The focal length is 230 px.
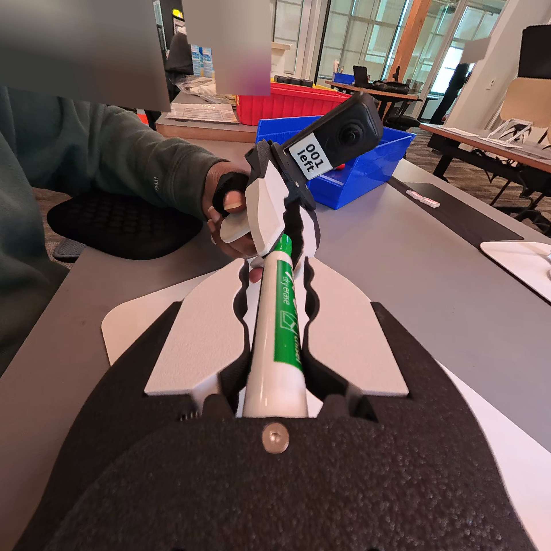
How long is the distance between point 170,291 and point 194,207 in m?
0.107

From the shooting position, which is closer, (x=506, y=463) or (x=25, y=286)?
(x=506, y=463)

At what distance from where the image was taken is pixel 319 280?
10.7 centimetres

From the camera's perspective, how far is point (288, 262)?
12.7 centimetres

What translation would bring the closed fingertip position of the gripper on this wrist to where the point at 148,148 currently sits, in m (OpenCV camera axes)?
(-0.155, -0.147, 0.139)

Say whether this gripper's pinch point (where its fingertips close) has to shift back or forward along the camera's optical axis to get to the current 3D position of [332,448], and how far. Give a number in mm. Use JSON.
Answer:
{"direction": "back", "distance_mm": 96}

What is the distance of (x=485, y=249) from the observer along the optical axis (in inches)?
14.39

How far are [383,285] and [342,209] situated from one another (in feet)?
0.653

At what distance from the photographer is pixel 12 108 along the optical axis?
0.227m

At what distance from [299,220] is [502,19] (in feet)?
18.531

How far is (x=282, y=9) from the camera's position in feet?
15.962

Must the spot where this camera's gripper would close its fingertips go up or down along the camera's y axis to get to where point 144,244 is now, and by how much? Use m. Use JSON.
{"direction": "up", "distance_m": 0.026}

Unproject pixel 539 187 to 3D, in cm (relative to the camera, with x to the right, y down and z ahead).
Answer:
(145.8, -48.6, 127.7)

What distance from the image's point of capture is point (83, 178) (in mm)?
307

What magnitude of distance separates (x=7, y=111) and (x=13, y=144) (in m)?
0.031

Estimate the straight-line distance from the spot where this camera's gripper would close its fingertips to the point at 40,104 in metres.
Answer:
0.315

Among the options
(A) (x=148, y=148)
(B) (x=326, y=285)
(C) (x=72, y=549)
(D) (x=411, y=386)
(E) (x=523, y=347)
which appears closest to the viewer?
(C) (x=72, y=549)

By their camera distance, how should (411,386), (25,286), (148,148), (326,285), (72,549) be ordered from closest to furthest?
(72,549)
(411,386)
(326,285)
(25,286)
(148,148)

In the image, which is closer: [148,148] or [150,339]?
[150,339]

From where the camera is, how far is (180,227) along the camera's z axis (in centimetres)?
29.5

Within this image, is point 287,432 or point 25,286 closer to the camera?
point 287,432

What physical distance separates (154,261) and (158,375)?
230 mm

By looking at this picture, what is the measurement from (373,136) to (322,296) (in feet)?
0.569

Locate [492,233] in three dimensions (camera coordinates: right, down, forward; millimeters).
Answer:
(394, -76, 421)

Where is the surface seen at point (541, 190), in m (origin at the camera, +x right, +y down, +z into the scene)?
(1.470, -0.472, 1.277)

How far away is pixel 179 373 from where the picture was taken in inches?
2.62

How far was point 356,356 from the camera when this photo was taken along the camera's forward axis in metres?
0.071
